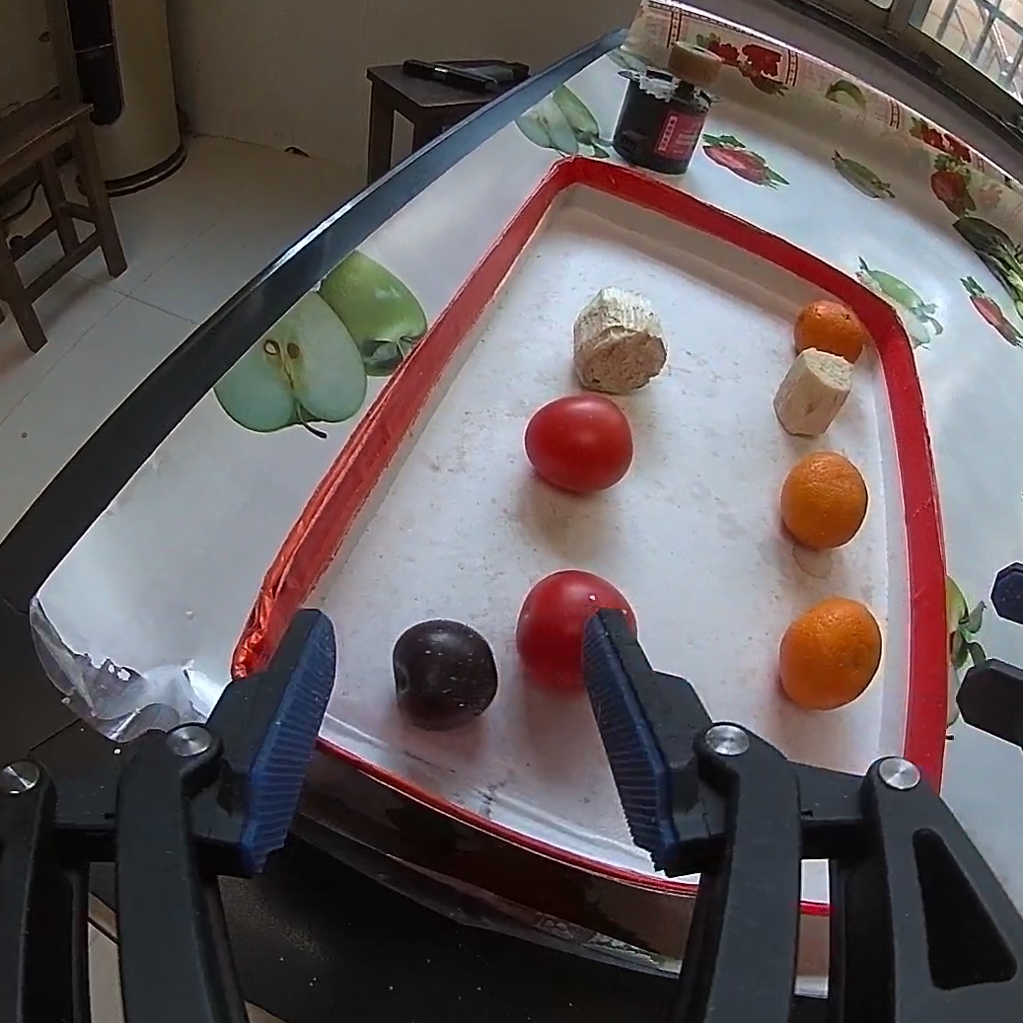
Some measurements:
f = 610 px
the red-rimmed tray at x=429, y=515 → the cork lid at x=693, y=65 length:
0.33m
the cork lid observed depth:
0.30m
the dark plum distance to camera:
0.14m
